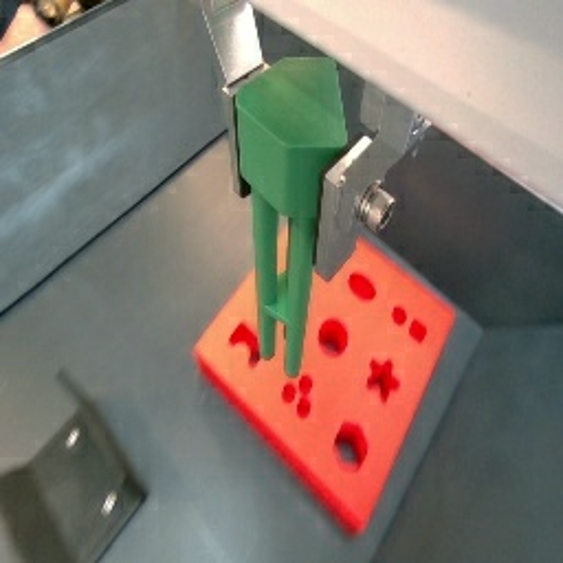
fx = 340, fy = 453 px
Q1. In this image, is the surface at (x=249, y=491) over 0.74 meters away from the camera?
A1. No

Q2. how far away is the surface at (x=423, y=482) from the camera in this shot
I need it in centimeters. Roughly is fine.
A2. About 38 centimeters

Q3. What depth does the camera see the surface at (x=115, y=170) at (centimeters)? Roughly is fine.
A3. About 53 centimeters

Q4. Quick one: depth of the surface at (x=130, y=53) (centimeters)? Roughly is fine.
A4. About 54 centimeters

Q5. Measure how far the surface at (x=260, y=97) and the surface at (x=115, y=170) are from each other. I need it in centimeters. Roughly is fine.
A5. About 49 centimeters

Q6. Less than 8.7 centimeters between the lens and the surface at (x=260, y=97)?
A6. No

